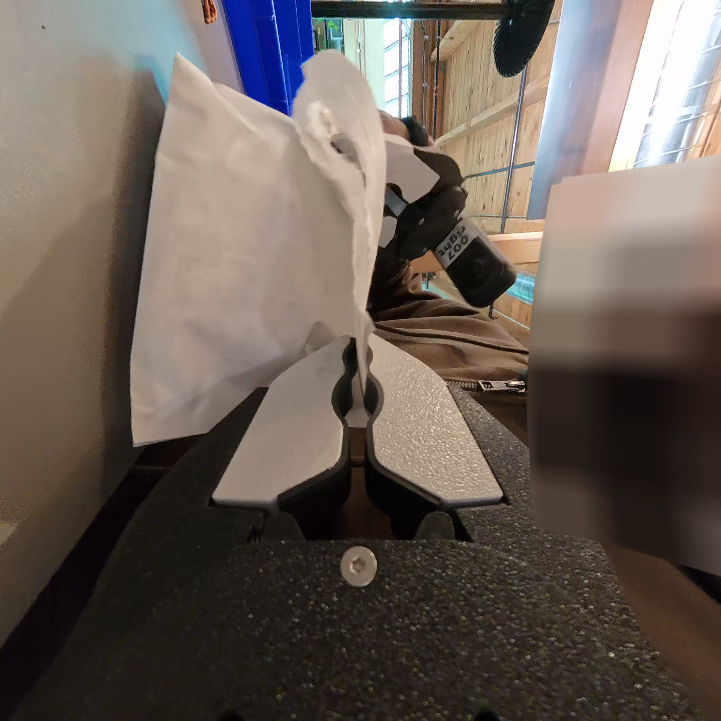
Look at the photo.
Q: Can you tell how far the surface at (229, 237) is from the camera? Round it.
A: approx. 12cm
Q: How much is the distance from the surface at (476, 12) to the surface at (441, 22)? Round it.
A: approx. 534cm
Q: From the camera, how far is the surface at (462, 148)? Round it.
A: approx. 493cm
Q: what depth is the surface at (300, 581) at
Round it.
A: approx. 5cm
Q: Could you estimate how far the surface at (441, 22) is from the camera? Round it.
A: approx. 479cm
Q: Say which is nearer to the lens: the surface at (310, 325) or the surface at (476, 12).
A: the surface at (310, 325)
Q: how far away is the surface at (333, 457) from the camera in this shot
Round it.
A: approx. 7cm
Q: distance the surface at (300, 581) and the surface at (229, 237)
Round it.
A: approx. 12cm
